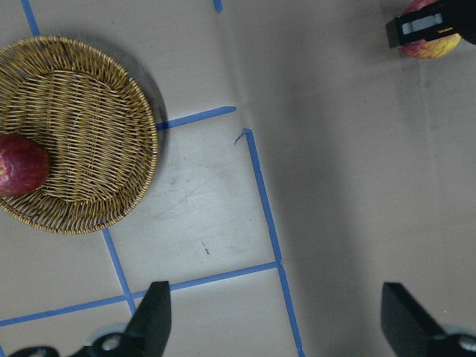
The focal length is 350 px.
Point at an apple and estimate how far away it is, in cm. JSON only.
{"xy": [24, 159], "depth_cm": 42.4}
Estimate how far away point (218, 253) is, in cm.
52.4
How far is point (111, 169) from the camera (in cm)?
48.5
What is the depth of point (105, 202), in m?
0.490
